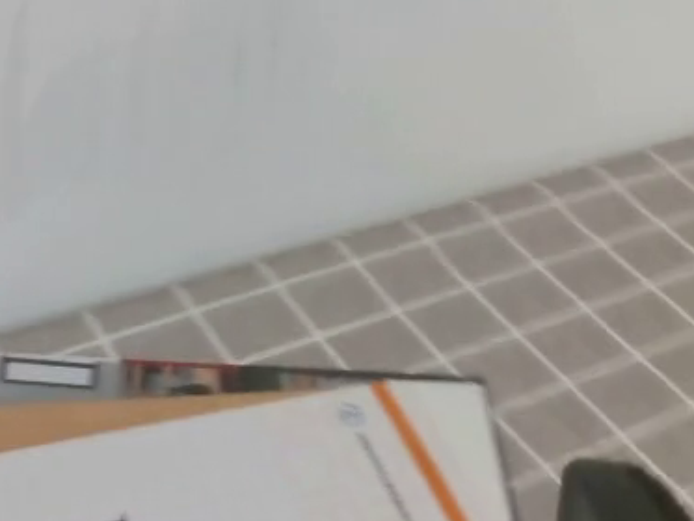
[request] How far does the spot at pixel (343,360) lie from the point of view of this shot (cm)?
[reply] 53.3 cm.
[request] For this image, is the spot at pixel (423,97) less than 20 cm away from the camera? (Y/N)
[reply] N.
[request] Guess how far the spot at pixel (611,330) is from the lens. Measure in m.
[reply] 0.582 m.
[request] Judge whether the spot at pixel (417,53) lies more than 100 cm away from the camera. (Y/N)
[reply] N.
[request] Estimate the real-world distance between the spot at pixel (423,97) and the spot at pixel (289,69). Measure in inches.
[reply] 3.6 in.
